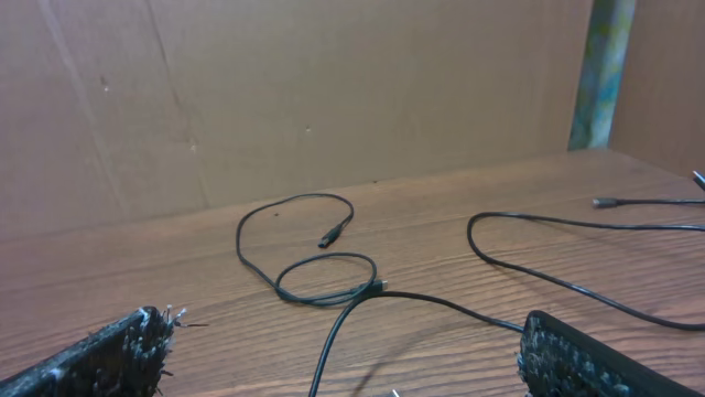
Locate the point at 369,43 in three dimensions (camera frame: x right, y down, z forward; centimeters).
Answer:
(3.2, -23.8, 55.4)

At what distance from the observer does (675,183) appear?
503 mm

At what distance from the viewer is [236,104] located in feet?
1.869

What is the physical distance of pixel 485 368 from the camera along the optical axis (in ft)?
0.924

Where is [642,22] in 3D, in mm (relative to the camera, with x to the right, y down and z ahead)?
(460, -273, 555)

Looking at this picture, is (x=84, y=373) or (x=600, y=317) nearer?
(x=84, y=373)

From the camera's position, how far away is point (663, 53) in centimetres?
52.8

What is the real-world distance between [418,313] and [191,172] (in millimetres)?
452

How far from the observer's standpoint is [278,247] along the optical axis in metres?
0.485

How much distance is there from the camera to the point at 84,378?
66mm

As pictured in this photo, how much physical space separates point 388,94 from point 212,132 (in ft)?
0.970

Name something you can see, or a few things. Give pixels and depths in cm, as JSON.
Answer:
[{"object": "brown cardboard wall", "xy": [329, 89], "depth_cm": 57.5}]

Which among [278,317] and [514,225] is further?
[514,225]

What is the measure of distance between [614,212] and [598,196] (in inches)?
1.77

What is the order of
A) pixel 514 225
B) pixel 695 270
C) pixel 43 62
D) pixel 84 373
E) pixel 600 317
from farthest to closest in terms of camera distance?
1. pixel 43 62
2. pixel 514 225
3. pixel 695 270
4. pixel 600 317
5. pixel 84 373

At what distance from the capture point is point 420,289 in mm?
375

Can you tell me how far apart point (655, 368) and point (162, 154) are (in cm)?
65.9

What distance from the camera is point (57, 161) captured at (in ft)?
1.887
